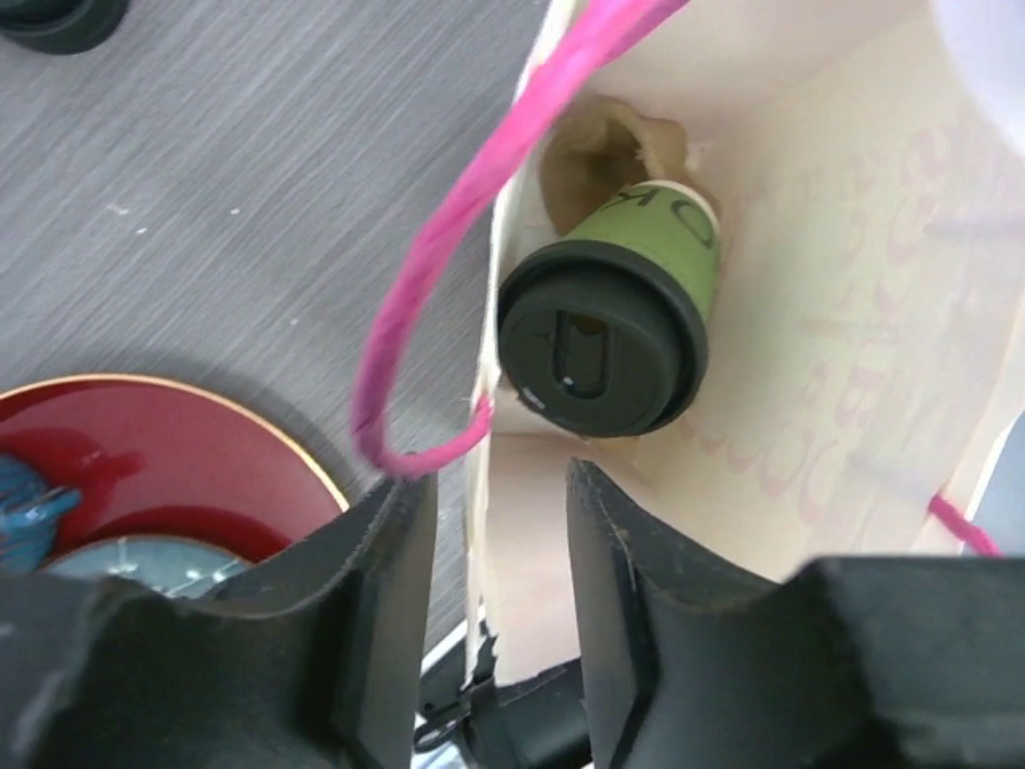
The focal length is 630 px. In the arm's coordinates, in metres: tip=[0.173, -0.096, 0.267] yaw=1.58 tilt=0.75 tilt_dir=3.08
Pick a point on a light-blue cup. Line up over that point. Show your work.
Light-blue cup: pixel (34, 508)
Where the gripper would land: (477, 365)
Gap right in the picture ≈ -0.239 m
Gap up in the picture ≈ -0.072 m
Picture right, in the arm's axes = (cos(yaw), sin(yaw)) = (cos(1.58), sin(1.58)) = (-0.009, 1.000)
Picture up, in the arm's axes = (-sin(yaw), cos(yaw)) = (-1.000, -0.009)
Move = gap right × picture right + gap up × picture up = -0.239 × (-0.009, 1.000) + (-0.072) × (-1.000, -0.009) = (0.074, -0.238) m
Target = tip + move = (0.173, -0.096) + (0.074, -0.238) = (0.247, -0.334) m
Distance to move = √(0.074² + (-0.238)²) = 0.249 m
Lined up to begin with (within 0.02 m)? 0.249 ≥ 0.02, so no
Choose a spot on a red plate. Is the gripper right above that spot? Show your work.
Red plate: pixel (165, 457)
Where the gripper would land: (477, 365)
Gap right in the picture ≈ -0.193 m
Gap up in the picture ≈ -0.056 m
Picture right, in the arm's axes = (cos(yaw), sin(yaw)) = (cos(1.58), sin(1.58)) = (-0.009, 1.000)
Picture up, in the arm's axes = (-sin(yaw), cos(yaw)) = (-1.000, -0.009)
Move = gap right × picture right + gap up × picture up = -0.193 × (-0.009, 1.000) + (-0.056) × (-1.000, -0.009) = (0.058, -0.192) m
Target = tip + move = (0.173, -0.096) + (0.058, -0.192) = (0.231, -0.288) m
Distance to move = √(0.058² + (-0.192)²) = 0.201 m
Lined up (within 0.02 m)? 0.201 ≥ 0.02, so no
